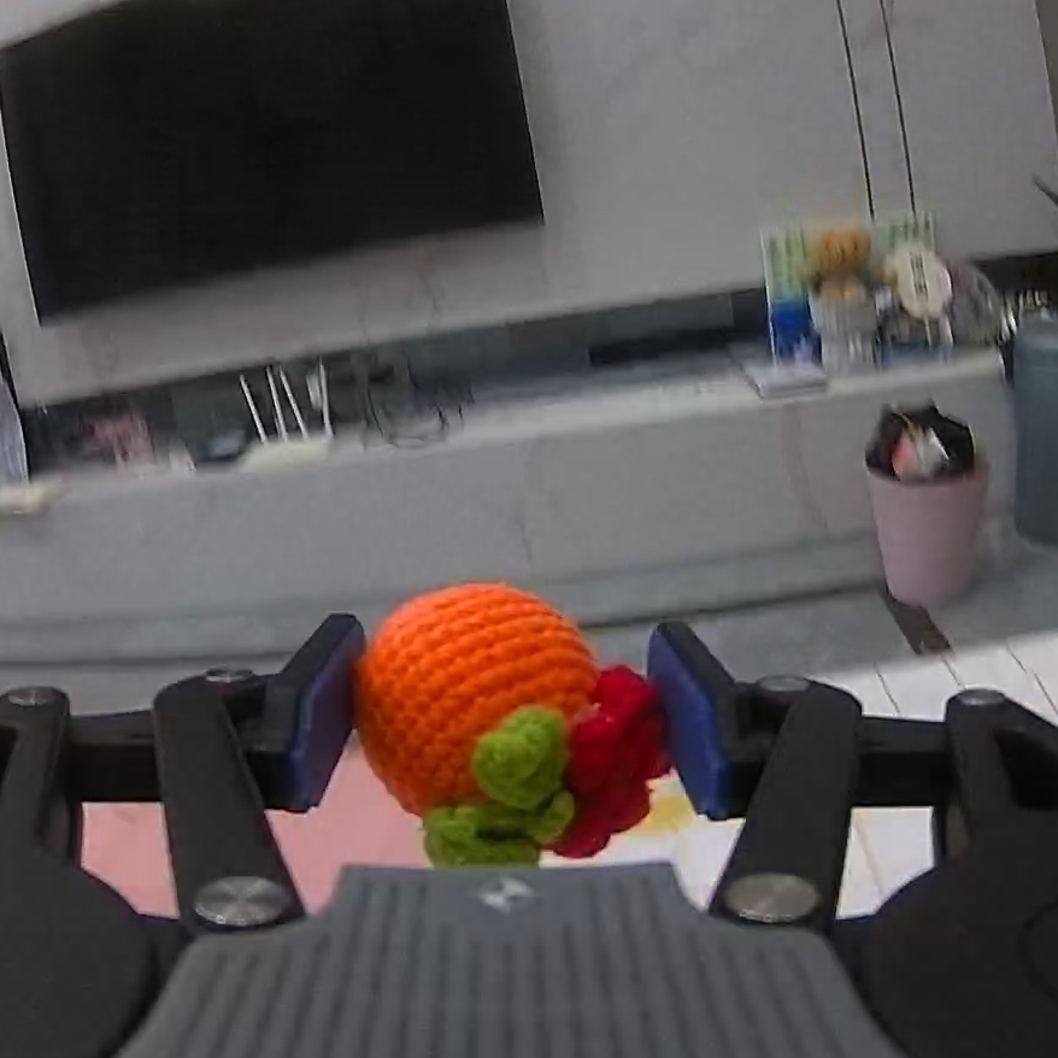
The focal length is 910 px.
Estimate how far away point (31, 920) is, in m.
0.048
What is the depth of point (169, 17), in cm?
166.9
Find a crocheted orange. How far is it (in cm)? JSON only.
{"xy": [466, 654], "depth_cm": 12.5}
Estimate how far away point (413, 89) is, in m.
1.667
